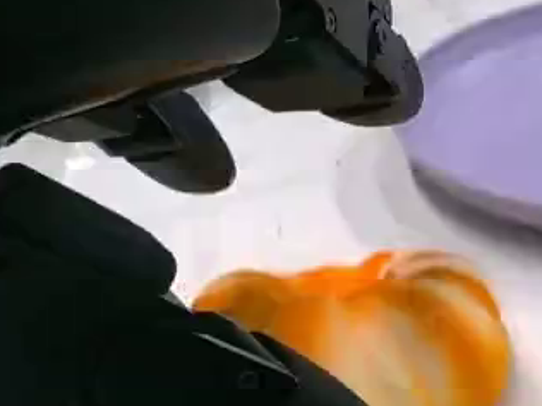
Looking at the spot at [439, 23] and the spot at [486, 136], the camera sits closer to the spot at [486, 136].
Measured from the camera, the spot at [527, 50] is 368 millimetres away.
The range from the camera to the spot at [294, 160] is 361 millimetres.
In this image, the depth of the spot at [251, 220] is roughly 323 millimetres.
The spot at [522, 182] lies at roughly 288 millimetres from the camera.
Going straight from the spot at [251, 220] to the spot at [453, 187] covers 99 millimetres.
